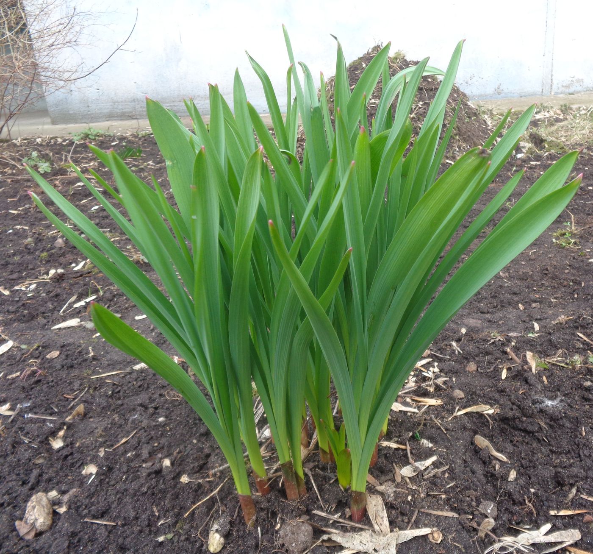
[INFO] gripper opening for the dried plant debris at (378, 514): 1.3 centimeters
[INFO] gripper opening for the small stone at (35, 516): 2.1 centimeters
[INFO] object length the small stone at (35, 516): 3.5 centimeters
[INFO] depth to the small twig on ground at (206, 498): 55.7 centimeters
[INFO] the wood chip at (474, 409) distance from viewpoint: 62.3 centimeters
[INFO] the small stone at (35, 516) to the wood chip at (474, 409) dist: 34.4 centimeters
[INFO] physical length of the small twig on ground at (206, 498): 4.3 centimeters
